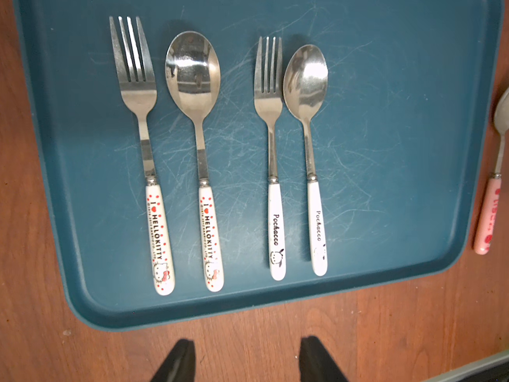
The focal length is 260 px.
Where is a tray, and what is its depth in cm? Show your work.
Location: (408, 119)
Opposite edges: (37, 144), (483, 144)
Size in the image = 483 − 37 = 446 px
Physical size ≈ 38.4 cm
Depth = focal length × physical size / size in the image = 260 × 38.4 / 446 = 22.4 cm
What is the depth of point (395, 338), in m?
0.303
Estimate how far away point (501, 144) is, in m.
0.280
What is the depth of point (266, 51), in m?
0.193
